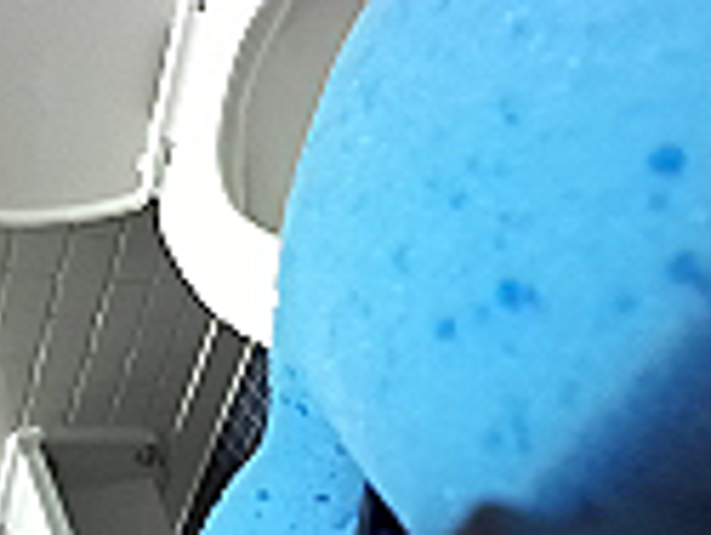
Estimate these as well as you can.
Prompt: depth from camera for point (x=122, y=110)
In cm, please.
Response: 48.6

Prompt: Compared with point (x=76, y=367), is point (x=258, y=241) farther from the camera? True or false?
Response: False.

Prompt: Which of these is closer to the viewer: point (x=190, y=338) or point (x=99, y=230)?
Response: point (x=99, y=230)

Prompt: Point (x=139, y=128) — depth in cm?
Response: 49.6

